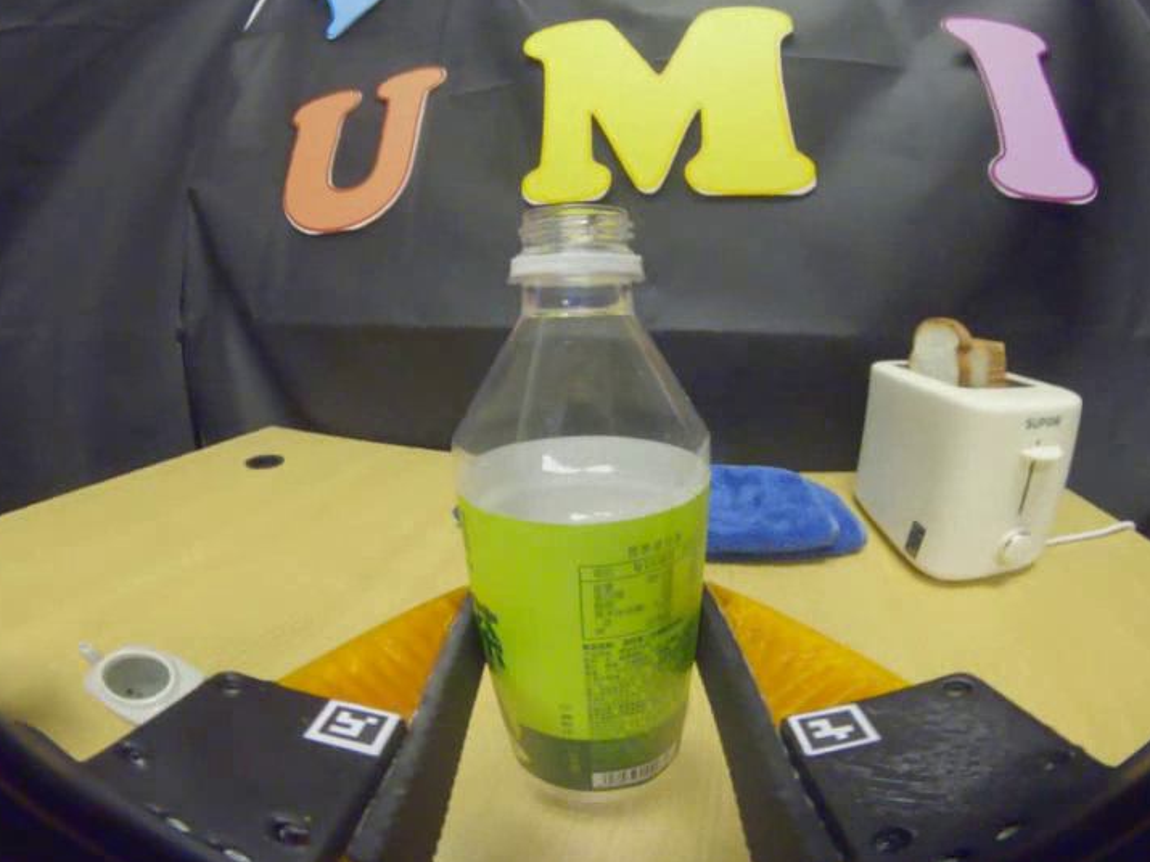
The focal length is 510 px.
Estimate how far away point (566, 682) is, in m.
0.10
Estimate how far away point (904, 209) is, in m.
0.47
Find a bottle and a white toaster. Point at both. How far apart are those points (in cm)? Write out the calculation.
Bottle: pixel (583, 436), depth ≈ 9.8 cm
White toaster: pixel (969, 444), depth ≈ 28.0 cm
Offset in the image plane ≈ 25.8 cm
Depth offset = 28.0 − 9.8 = 18.2 cm
Total distance = √(offset in the image plane² + depth offset²) = √(25.8² + 18.2²) = 31.6 cm
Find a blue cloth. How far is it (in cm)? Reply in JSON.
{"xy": [776, 517], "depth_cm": 40.0}
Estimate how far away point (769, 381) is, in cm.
55.0
